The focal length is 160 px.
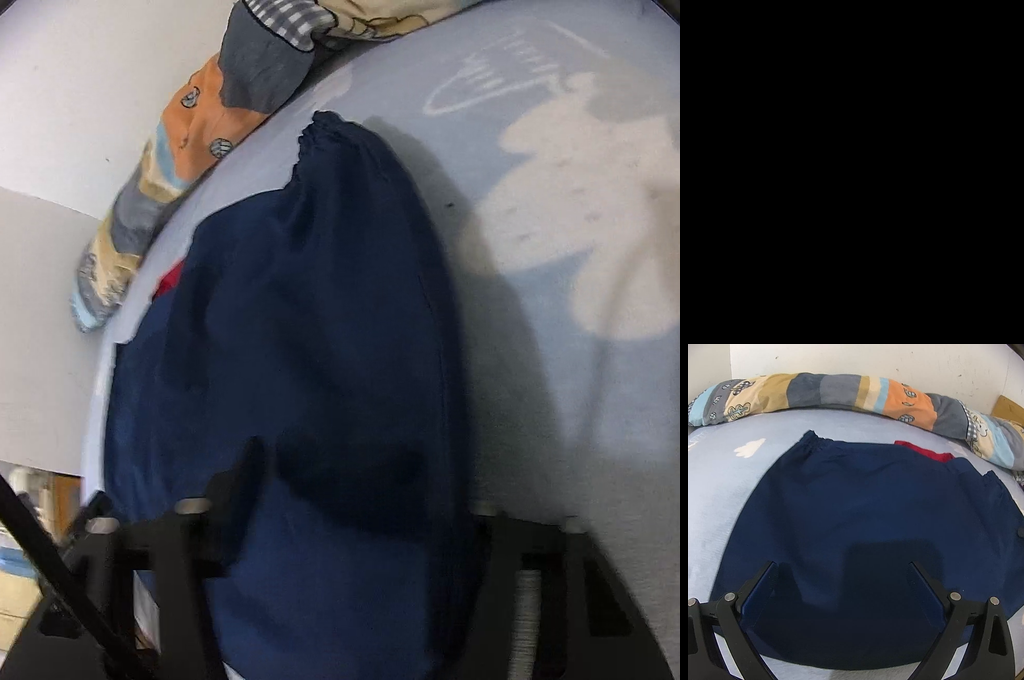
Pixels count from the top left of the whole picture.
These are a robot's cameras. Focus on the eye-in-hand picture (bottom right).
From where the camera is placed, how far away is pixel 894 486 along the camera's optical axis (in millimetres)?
197

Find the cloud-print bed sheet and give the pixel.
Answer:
(702, 504)

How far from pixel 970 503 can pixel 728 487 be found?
0.394 meters

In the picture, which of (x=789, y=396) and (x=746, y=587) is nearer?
(x=746, y=587)

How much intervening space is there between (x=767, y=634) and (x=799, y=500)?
14.2cm

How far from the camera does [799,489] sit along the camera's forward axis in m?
0.178

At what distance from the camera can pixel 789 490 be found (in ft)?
0.573

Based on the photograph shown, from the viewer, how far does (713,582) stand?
0.353 ft

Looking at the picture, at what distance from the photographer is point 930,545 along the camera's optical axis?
0.158 meters

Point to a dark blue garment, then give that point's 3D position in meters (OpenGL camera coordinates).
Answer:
(870, 538), at (0.014, -0.026, -0.154)

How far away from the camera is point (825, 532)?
15.2cm

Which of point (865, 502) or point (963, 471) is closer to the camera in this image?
point (865, 502)

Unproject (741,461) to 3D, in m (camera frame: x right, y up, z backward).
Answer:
(-0.215, 0.099, -0.237)

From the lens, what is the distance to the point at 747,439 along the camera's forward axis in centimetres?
29.3

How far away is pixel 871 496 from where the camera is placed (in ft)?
0.603

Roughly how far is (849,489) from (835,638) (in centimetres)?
15.5

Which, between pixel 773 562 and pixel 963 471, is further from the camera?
pixel 963 471

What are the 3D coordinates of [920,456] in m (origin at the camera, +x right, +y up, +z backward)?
(0.115, 0.097, -0.252)

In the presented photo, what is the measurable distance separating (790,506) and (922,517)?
0.151 metres
